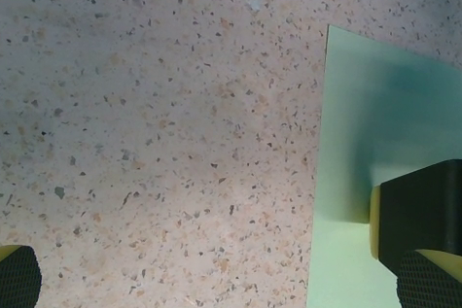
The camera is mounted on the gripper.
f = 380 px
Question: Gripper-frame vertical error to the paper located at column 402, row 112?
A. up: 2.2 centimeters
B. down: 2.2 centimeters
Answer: B.

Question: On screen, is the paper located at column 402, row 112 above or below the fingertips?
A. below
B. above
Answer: B.

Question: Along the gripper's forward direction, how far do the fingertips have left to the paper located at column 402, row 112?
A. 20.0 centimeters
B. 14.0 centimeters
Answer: B.

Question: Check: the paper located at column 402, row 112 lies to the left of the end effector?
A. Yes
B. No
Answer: B.

